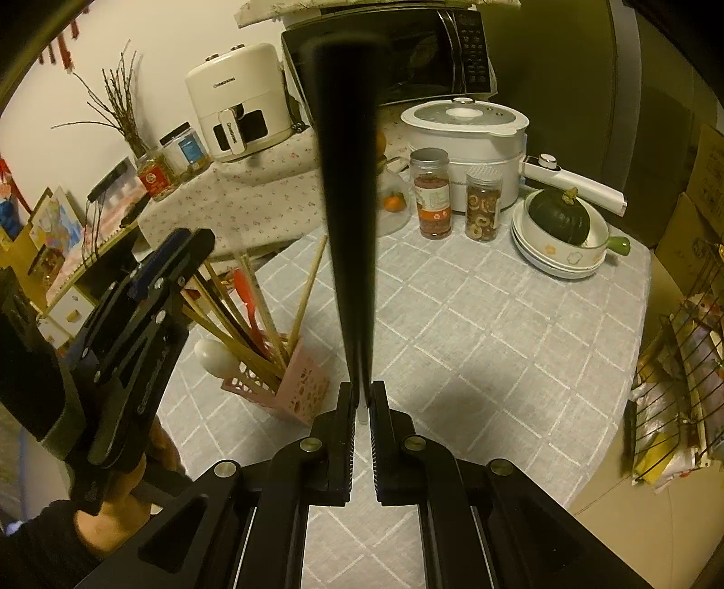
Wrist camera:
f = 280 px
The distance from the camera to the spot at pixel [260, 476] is 6.1 centimeters.
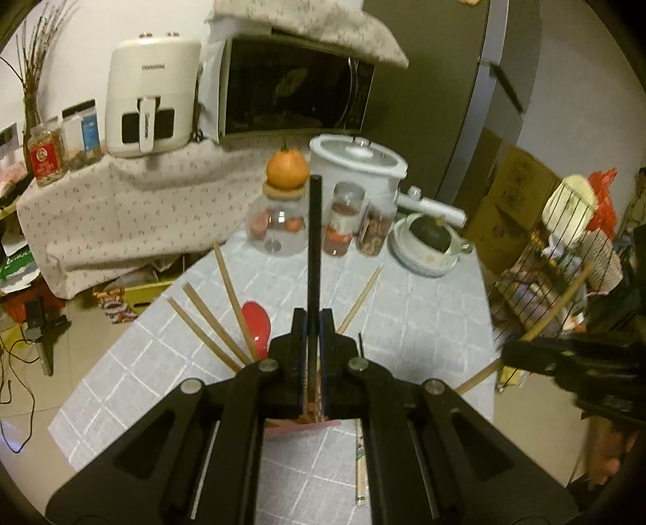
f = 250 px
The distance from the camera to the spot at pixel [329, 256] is 51.0 centimeters.
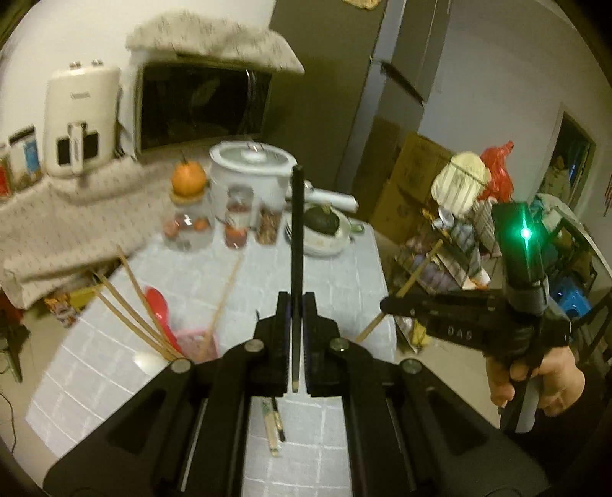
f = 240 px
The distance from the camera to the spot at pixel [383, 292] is 54.4 centimeters.
